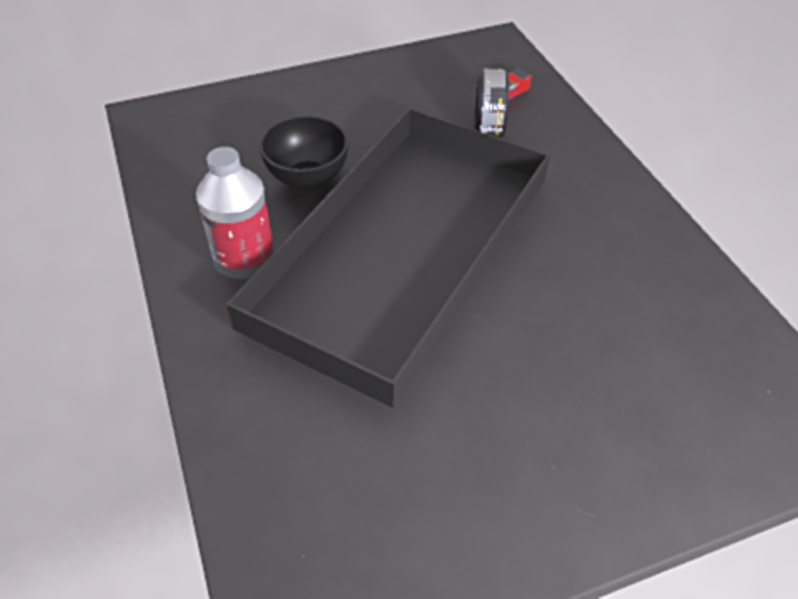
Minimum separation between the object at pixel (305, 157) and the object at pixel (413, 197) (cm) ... 1.6cm
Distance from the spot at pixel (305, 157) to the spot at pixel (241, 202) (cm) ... 21.3cm
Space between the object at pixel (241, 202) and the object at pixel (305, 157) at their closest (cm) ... 6.4cm
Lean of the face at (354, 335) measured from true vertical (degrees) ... 90 degrees
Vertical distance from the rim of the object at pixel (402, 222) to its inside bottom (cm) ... 3.7cm
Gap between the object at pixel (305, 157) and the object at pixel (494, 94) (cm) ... 16.2cm
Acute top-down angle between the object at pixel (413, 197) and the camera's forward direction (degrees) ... 28 degrees
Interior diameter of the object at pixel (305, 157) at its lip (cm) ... 9.7cm
